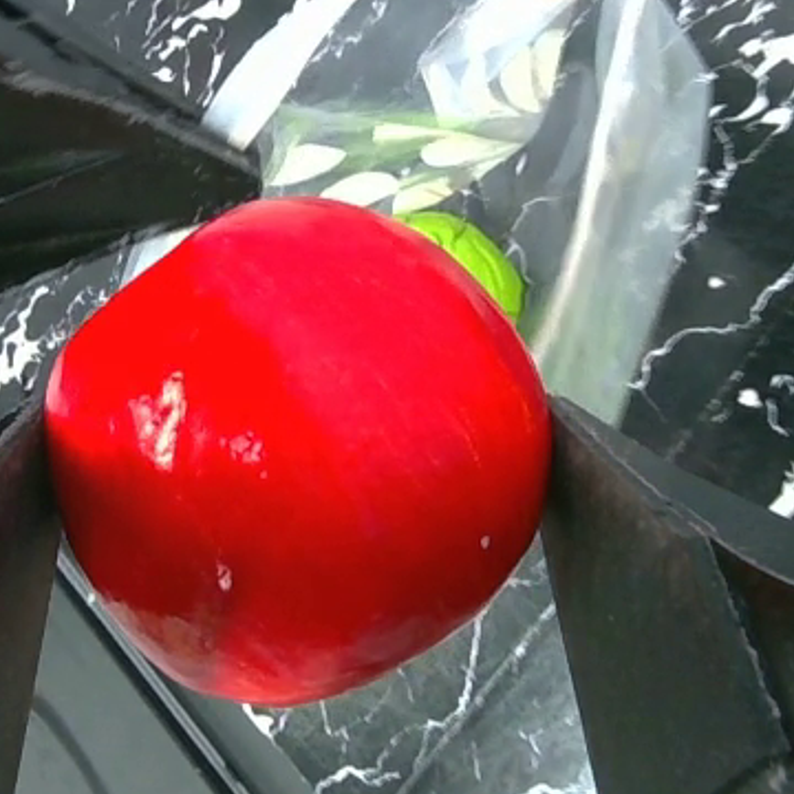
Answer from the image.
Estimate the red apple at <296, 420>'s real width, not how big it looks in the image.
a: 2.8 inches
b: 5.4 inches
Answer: a
